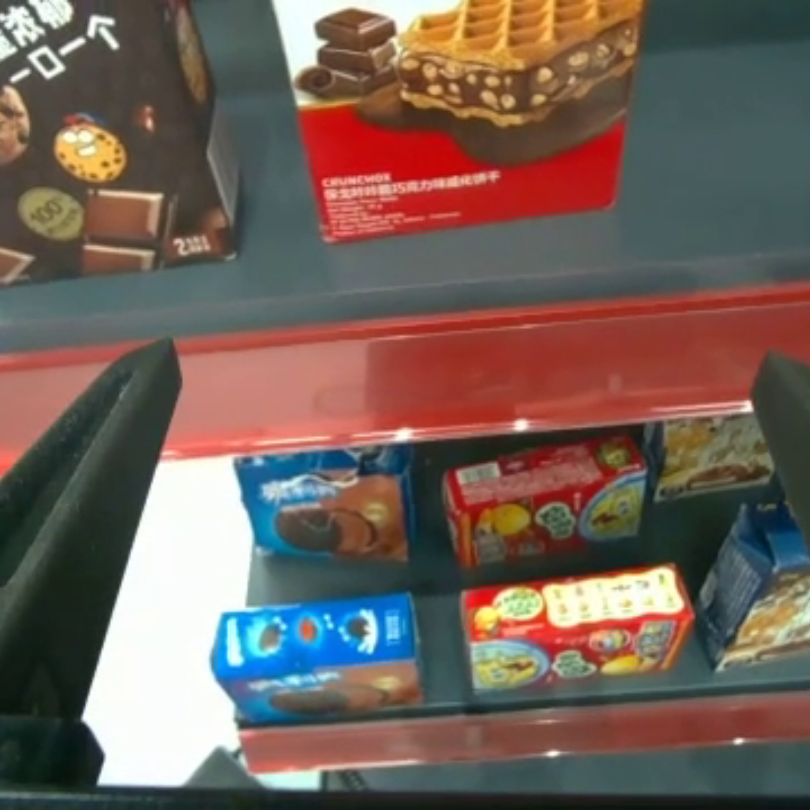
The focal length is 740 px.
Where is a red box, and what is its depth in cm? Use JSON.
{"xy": [574, 628], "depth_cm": 47.5}
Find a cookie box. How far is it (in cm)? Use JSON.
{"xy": [30, 102], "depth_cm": 19.8}
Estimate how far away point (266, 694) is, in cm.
49.0
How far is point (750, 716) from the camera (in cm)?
52.8
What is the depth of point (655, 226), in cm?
24.0
